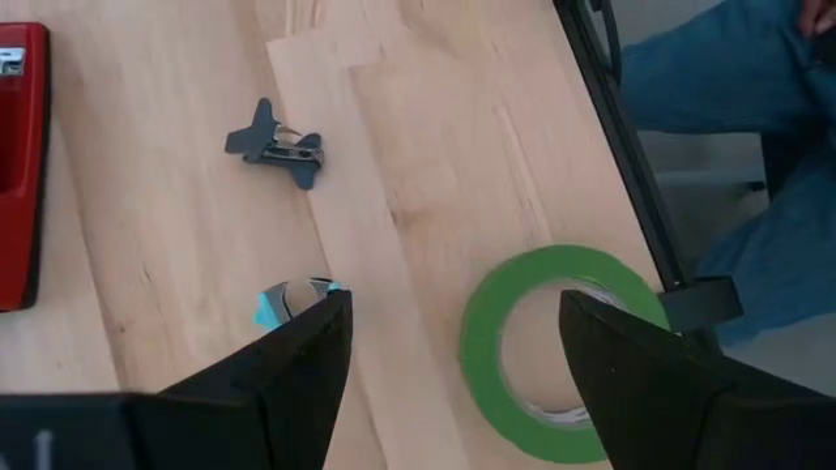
[request] left or right to line up w/ the long red stapler located at (24, 37)? Reply in plain English.
[reply] The side of the gripper that the long red stapler located at (24, 37) is on is the left.
[request] Along the tool's pointing axis, how far past the tip is the green tape roll located at (558, 443) in cm? Reply in plain English.
[reply] Projected onto the approach axis, the distance from the fingertips to the green tape roll located at (558, 443) comes to 8.2 cm.
[request] How far laterally do the gripper fingers have to travel to be aligned with the green tape roll located at (558, 443) in cm? Reply in plain English.
[reply] In the left-right direction, the green tape roll located at (558, 443) is displaced from the claw by 6.5 cm to the right.
[request] Where does the green tape roll located at (558, 443) lie vertically with respect to the gripper's line of approach, according to the wrist camera in cm? Reply in plain English.
[reply] The up/down move of the end effector in its own frame that lines it up with the green tape roll located at (558, 443) is 12.9 cm down.
[request] How far off is the long red stapler located at (24, 37) from whoever took this picture in cm? Reply in plain English.
[reply] Measured from the camera, the long red stapler located at (24, 37) is 25.9 cm away.
